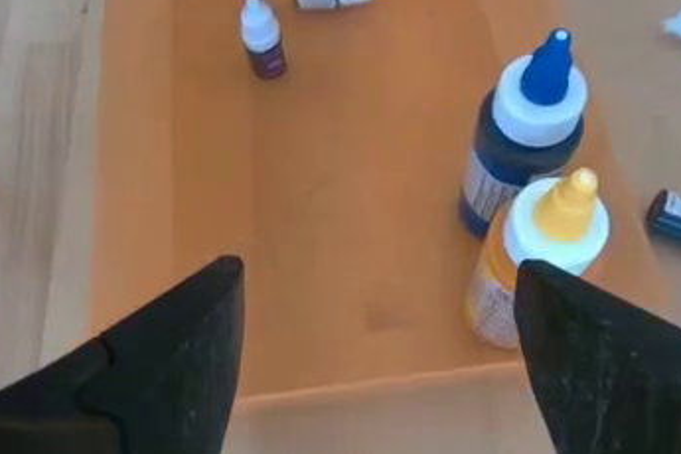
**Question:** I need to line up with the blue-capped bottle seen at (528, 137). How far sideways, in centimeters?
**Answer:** About 5.2 cm right, I think.

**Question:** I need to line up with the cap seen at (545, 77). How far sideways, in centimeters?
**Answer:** About 5.4 cm right, I think.

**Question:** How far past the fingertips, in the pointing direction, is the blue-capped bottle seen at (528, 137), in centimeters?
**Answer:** Around 10.0 cm forward.

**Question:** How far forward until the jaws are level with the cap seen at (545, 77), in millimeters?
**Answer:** 94 mm forward.

